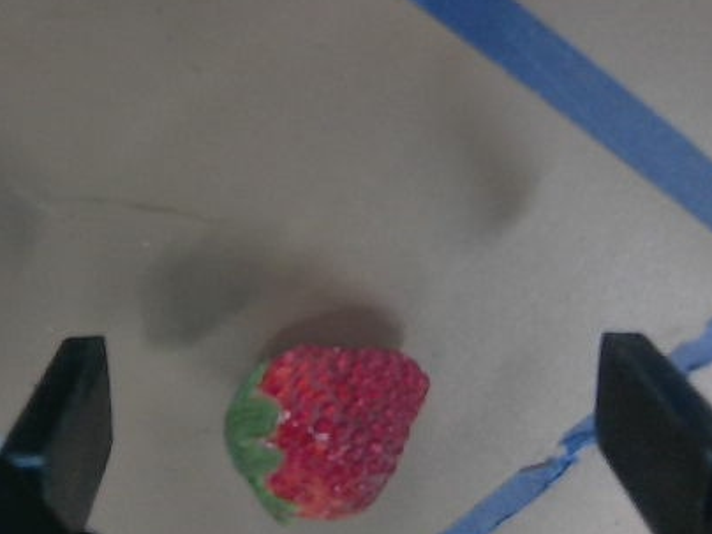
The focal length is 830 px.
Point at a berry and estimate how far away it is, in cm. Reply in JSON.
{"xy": [326, 434], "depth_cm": 14.3}
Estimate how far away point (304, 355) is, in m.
0.154
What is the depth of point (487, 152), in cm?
14.3
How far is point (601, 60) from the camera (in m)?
0.136
